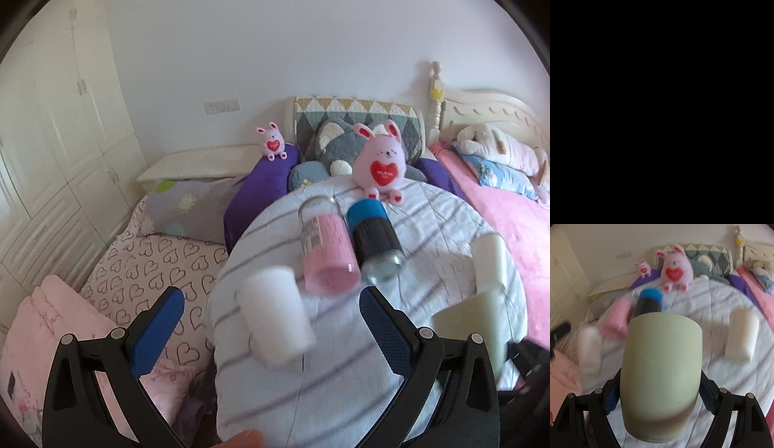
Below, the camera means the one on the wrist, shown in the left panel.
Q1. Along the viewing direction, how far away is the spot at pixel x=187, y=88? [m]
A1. Depth: 1.161 m.

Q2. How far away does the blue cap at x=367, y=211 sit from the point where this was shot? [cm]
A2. The depth is 27.6 cm.

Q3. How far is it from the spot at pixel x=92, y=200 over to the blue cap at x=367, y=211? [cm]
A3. 180.7 cm or so.

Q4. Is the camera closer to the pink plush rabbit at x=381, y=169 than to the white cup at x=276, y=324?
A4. Nope.

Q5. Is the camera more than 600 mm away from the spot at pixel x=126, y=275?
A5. Yep.

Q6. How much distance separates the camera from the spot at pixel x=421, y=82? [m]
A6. It's 0.734 m away.

